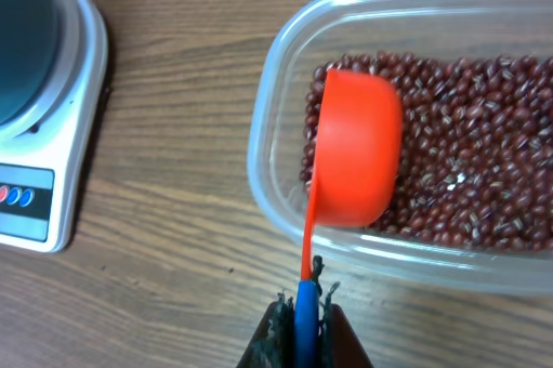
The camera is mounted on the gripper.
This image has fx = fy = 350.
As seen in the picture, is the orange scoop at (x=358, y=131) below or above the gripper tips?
above

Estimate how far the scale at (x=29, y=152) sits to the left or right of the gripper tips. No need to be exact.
left 226 mm

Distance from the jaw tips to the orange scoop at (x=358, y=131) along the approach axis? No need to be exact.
approx. 48 mm

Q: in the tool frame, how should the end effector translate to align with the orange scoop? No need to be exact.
right 15 mm / up 40 mm

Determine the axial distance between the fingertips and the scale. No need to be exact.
approx. 188 mm

